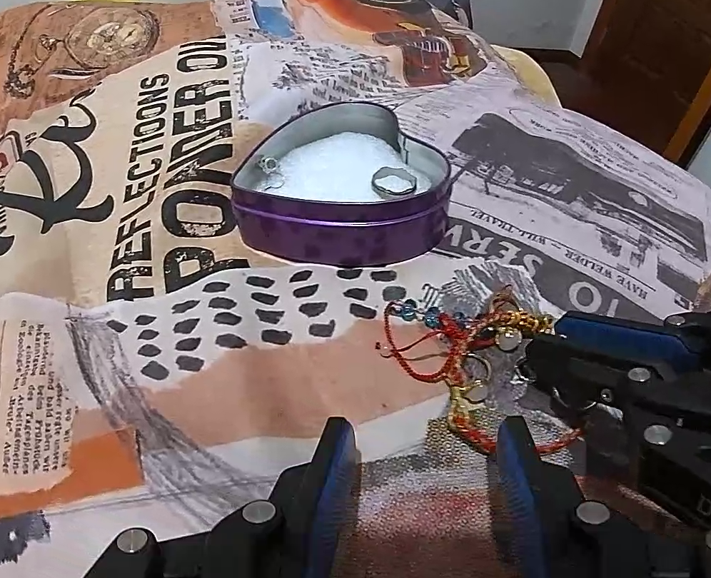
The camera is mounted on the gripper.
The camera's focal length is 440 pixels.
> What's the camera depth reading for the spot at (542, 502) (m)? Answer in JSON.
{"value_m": 0.077}
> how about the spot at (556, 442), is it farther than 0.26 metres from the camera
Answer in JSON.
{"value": false}
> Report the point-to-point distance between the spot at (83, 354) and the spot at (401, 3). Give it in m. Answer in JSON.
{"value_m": 0.669}
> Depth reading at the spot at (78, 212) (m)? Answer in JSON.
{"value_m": 0.215}
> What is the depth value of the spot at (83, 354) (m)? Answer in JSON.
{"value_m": 0.147}
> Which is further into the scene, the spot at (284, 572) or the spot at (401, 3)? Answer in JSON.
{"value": "spot at (401, 3)"}
